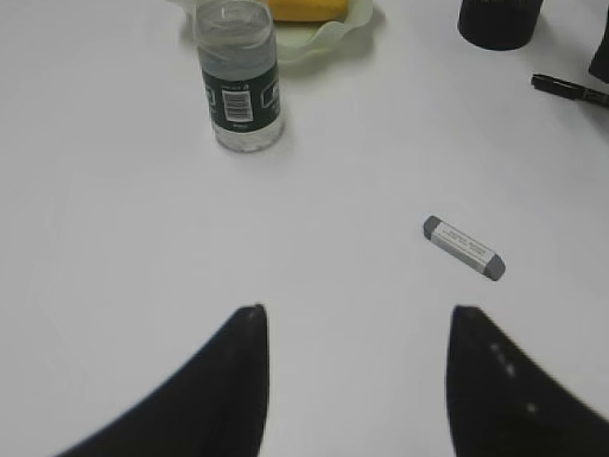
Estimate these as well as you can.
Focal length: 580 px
Right or left: which way to slide the gripper toward the bottle?
=> Pretty sure it's left.
Forward gap along the gripper's axis between gripper tips and the bottle in meters? Roughly is fine.
=> 0.32 m more.
vertical distance from gripper axis to the bottle (end-effector frame) in meters? Roughly is fine.
=> That's 0.03 m up, gripper frame.
